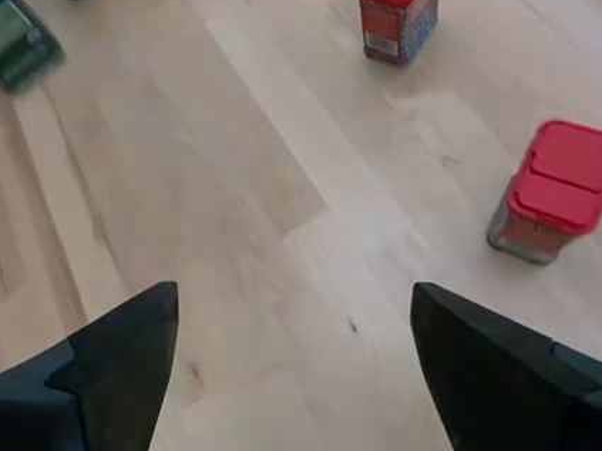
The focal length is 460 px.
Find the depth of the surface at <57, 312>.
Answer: Roughly 40.5 centimetres.
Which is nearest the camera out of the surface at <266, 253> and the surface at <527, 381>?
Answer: The surface at <527, 381>.
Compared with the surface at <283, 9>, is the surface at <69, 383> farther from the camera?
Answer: No.
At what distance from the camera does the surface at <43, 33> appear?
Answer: Roughly 49.8 centimetres.
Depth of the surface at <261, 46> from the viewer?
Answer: Roughly 45.3 centimetres.
